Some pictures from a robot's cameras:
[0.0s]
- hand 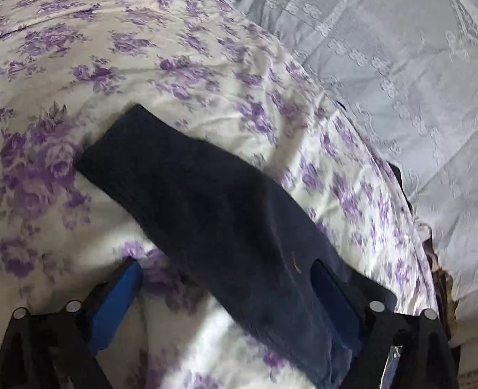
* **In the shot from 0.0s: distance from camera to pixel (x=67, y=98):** 0.099 m
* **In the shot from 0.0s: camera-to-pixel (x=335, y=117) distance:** 0.360 m
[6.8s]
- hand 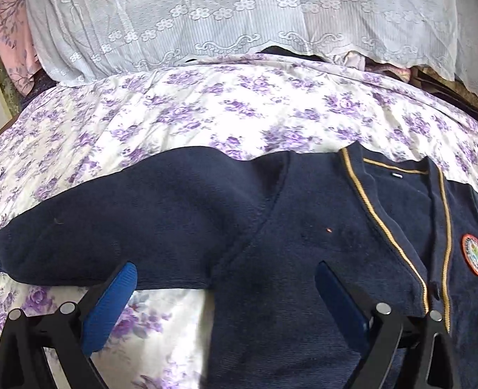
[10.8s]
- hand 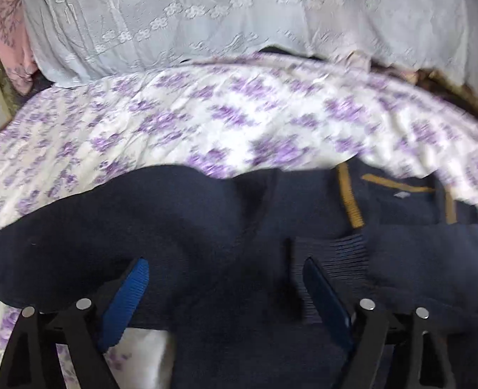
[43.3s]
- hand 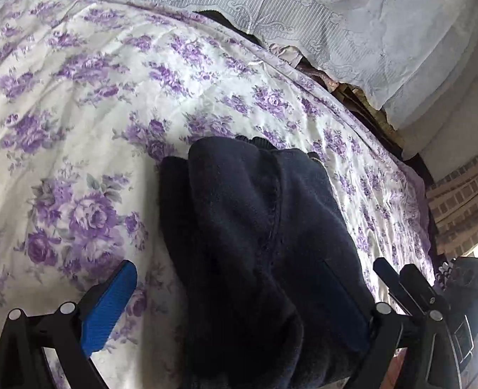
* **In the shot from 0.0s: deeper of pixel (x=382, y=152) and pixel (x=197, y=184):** Pixel (x=382, y=152)
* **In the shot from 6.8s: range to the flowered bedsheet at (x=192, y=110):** 0.285 m
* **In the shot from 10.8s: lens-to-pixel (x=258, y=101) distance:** 0.308 m
